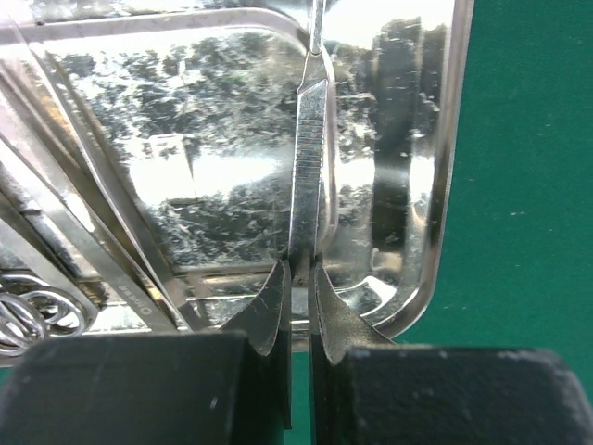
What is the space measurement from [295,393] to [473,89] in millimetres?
159

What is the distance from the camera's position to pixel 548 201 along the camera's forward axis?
137 mm

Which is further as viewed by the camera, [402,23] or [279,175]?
[279,175]

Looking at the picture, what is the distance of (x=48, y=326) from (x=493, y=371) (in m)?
0.179

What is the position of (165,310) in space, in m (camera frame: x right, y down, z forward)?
(-0.059, 0.035, 0.154)

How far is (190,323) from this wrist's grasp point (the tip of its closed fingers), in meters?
0.053

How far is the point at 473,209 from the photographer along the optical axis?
0.138 m

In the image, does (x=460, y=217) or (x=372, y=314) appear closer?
(x=460, y=217)

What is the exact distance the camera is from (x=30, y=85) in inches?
4.44

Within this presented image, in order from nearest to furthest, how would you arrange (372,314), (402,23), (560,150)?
(402,23) < (560,150) < (372,314)

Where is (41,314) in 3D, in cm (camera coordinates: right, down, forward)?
(-11.1, 3.6, 15.2)

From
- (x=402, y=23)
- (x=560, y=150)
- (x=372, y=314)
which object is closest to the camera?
(x=402, y=23)

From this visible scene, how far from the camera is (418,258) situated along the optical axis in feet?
0.478

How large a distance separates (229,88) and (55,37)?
53 mm

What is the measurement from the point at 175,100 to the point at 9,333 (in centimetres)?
12.7

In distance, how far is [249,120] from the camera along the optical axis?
4.73 inches

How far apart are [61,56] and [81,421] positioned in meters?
0.119

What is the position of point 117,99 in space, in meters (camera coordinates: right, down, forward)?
(-0.060, -0.041, 0.116)

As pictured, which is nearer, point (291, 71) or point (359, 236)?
point (291, 71)

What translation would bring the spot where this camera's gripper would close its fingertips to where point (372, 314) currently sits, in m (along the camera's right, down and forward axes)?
(0.031, 0.020, 0.011)

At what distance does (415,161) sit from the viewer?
0.127m

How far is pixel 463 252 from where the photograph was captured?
0.147m

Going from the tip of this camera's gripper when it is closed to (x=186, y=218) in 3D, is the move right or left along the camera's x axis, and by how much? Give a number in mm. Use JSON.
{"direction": "left", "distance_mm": 43}

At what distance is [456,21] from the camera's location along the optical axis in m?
0.106

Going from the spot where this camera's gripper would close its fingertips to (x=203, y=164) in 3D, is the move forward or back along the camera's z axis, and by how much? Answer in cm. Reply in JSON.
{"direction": "back", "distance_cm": 2.3}

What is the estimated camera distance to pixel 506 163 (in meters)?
0.129

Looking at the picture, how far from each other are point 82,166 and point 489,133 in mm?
141
